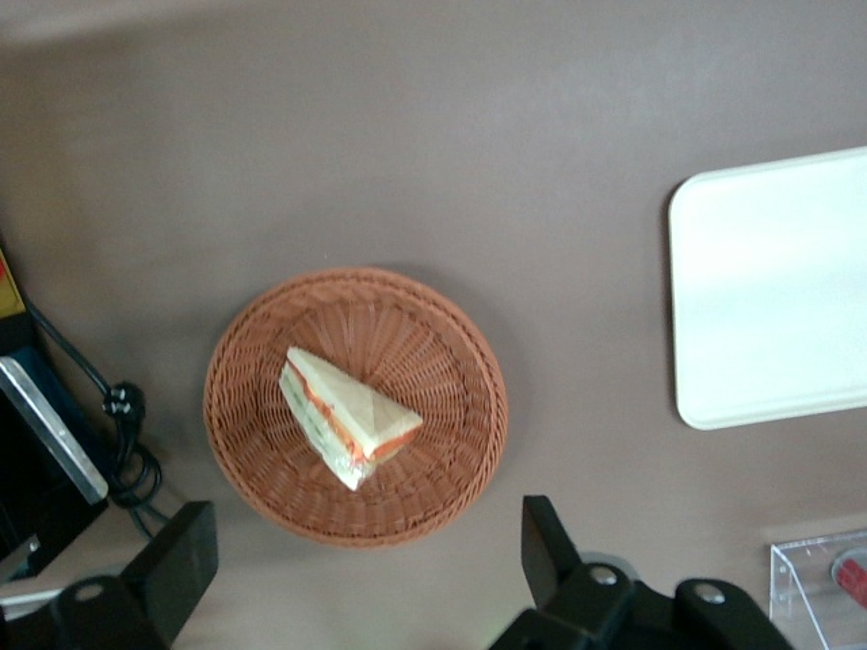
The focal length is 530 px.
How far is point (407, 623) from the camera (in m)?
0.638
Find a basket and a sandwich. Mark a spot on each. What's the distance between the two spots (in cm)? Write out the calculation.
Basket: at (447, 467), depth ≈ 55.5 cm
Sandwich: at (346, 421), depth ≈ 45.2 cm
Gap across the image ≈ 11.1 cm
Depth gap = 55.5 - 45.2 = 10.3 cm
Straight-line distance = √(gap across the image² + depth gap²) = √(11.1² + 10.3²) = 15.1 cm
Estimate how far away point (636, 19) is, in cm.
46.4
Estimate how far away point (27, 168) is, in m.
0.494
